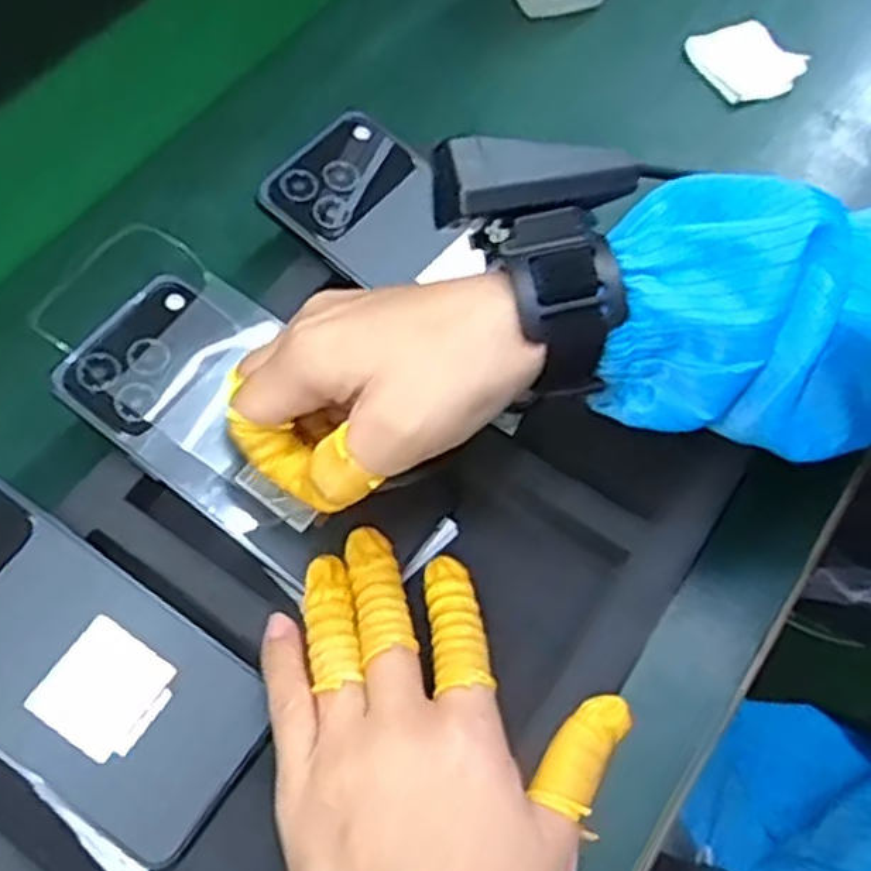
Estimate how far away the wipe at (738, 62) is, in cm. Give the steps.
Endpoints: (685, 57), (810, 57)
Real span ≈ 7.2 cm
Span in pixels = 810 - 685 = 125 px
Focal length ≈ 910 px
Depth = focal length · real span / span in pixels = 910 · 7.2 / 125 = 52.4 cm
